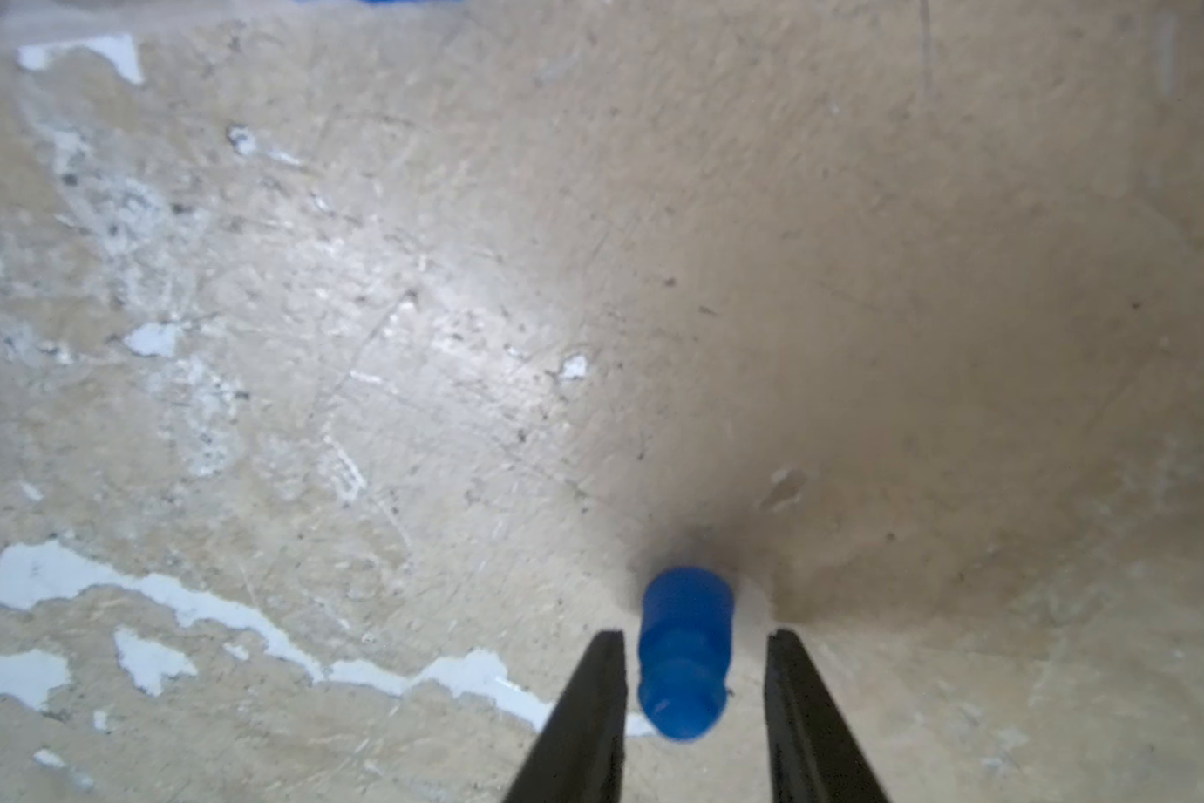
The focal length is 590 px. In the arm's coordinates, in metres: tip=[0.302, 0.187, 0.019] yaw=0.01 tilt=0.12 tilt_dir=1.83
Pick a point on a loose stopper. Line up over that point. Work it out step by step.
Loose stopper: at (684, 655)
Spot straight below the gripper: (694, 668)
Error right in the picture ≈ -0.002 m
Error up in the picture ≈ 0.006 m
Picture right, in the arm's axes = (cos(yaw), sin(yaw)) = (cos(0.01), sin(0.01)) = (1.000, 0.010)
Picture up, in the arm's axes = (-sin(yaw), cos(yaw)) = (-0.010, 1.000)
Move = error right × picture right + error up × picture up = -0.002 × (1.000, 0.010) + 0.006 × (-0.010, 1.000) = (-0.002, 0.006) m
New position = tip + move = (0.302, 0.187) + (-0.002, 0.006) = (0.300, 0.193) m
Distance to move = √((-0.002)² + 0.006²) = 0.006 m
Lined up already (within 0.02 m)? 0.006 < 0.02, so yes
